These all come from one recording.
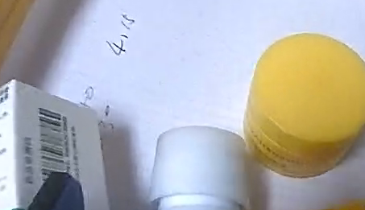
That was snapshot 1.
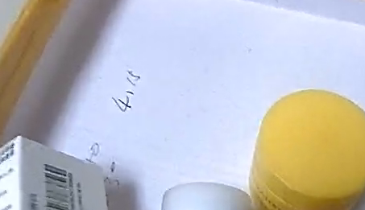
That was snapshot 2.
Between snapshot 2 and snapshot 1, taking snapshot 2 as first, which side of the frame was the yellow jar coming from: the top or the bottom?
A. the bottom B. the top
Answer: A.
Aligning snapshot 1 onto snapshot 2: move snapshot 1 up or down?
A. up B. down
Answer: B.
